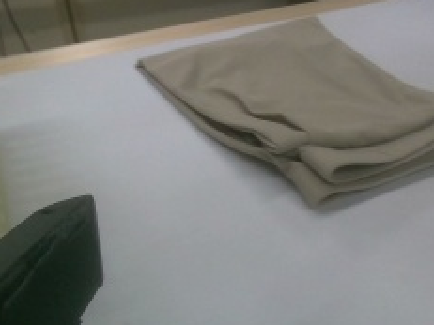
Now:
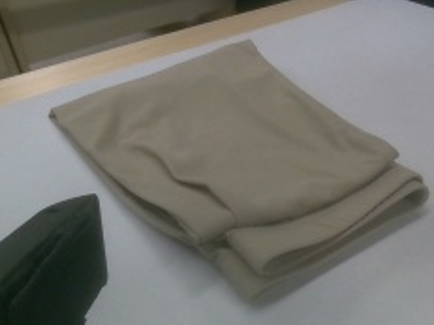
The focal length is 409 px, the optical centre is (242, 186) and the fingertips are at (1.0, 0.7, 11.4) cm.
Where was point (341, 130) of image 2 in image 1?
[397, 87]
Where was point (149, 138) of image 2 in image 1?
[226, 84]
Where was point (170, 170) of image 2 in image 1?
[246, 106]
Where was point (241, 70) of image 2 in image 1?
[307, 39]
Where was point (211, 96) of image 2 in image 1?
[280, 57]
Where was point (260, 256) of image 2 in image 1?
[328, 165]
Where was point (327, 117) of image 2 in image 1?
[386, 77]
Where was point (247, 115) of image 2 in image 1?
[312, 73]
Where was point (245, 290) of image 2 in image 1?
[312, 196]
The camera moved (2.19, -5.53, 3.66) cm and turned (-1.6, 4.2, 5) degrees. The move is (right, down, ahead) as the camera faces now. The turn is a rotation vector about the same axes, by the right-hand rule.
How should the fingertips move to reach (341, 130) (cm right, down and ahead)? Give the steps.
Match in image 1: (397, 87)
Lens distortion: small
Corrected for the turn = (397, 87) rotated by (1.6, -4.2, -5) degrees = (355, 66)
Disparity in y = 66 - 130 = -64 px
Pixels from centre = 66 - 186 = -120 px
Depth = (focal length · move down - pixels from centre · move ahead) / disparity = (409 · (-5.53) - (-120) · 3.66) / (-64) = (-2261.77 - (-439.2)) / (-64) = -1822.57 / (-64) = 28.5 cm
Right of the camera = (x - centre x) · depth / focal length = (341 - 242) · 28.5 / 409 = 6.9 cm
Down from the camera = (y - centre y) · depth / focal length = (130 - 186) · 28.5 / 409 = -3.9 cm
From the fingertips = (right, down, depth) - fingertips = (6.9, -3.9, 28.5) - (1.0, 0.7, 11.4) = (5.9, -4.6, 17.1) cm
If I closed now, would that point be between the fingertips? no
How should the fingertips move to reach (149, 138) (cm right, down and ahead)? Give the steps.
Match in image 1: (226, 84)
Lens distortion: small
Corrected for the turn = (226, 84) rotated by (1.6, -4.2, -5) degrees = (186, 74)
Disparity in y = 74 - 138 = -64 px
Pixels from centre = 74 - 186 = -112 px
Depth = (focal length · move down - pixels from centre · move ahead) / disparity = (409 · (-5.53) - (-112) · 3.66) / (-64) = (-2261.77 - (-409.92)) / (-64) = -1851.85 / (-64) = 28.9 cm
Right of the camera = (x - centre x) · depth / focal length = (149 - 242) · 28.9 / 409 = -6.6 cm
Down from the camera = (y - centre y) · depth / focal length = (138 - 186) · 28.9 / 409 = -3.4 cm
From the fingertips = (right, down, depth) - fingertips = (-6.6, -3.4, 28.9) - (1.0, 0.7, 11.4) = (-7.6, -4.1, 17.5) cm
If I closed now, would that point be between the fingertips? no
